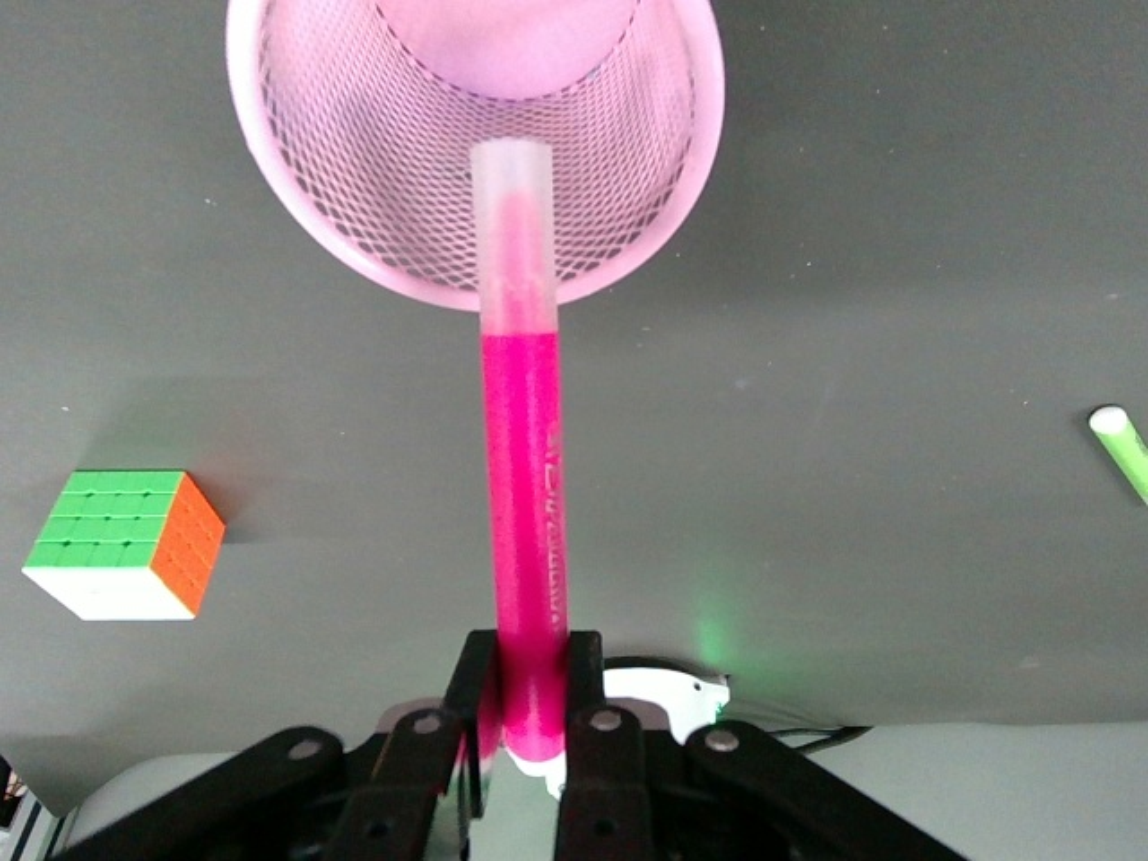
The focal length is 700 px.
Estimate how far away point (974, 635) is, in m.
0.576
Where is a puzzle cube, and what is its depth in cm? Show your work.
Location: (130, 542)
Opposite edges: (123, 472), (123, 619)
Span in pixels = 619 - 472 = 147 px
Physical span ≈ 7.9 cm
Depth = focal length · physical span / span in pixels = 700 · 7.9 / 147 = 37.6 cm
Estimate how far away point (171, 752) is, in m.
0.800
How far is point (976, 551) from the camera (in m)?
0.461
